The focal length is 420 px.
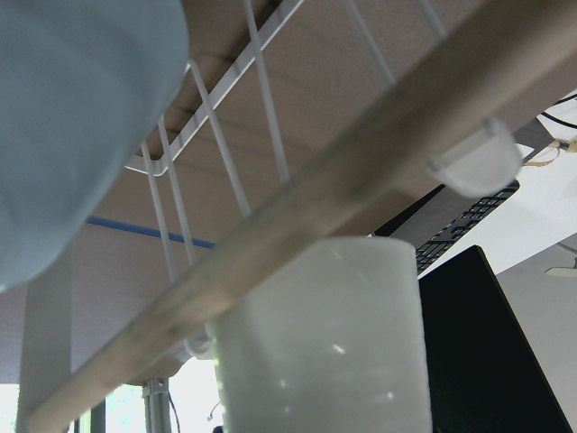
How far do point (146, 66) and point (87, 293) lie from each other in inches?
15.15

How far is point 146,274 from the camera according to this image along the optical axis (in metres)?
0.421

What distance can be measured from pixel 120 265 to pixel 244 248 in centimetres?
34.8

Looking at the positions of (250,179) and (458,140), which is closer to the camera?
(458,140)

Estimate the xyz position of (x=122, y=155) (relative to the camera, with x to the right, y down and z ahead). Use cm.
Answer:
(-3.8, -1.4, 9.5)

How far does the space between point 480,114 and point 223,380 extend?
8.7 centimetres

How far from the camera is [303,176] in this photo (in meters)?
0.076

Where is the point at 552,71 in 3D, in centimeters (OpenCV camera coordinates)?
(20.3, -11.1, 32.1)

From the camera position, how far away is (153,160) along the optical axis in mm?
292

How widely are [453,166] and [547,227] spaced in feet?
2.929

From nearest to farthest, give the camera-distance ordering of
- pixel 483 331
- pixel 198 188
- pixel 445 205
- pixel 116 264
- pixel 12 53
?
pixel 12 53
pixel 198 188
pixel 116 264
pixel 483 331
pixel 445 205

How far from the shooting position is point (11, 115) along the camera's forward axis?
2.44 inches

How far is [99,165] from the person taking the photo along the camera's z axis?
84mm

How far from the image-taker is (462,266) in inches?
19.21

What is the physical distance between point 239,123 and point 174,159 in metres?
0.051

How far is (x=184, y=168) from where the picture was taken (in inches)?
12.17

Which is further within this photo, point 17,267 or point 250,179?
point 250,179

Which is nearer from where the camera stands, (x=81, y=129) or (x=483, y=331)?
(x=81, y=129)

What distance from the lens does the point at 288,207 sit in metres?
0.078

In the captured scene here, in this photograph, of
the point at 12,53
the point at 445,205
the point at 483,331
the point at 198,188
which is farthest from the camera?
the point at 445,205

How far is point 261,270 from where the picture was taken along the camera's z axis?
8.7cm

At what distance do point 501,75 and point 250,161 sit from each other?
270 mm

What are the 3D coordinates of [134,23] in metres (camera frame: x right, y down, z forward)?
(-0.035, -0.043, 0.093)
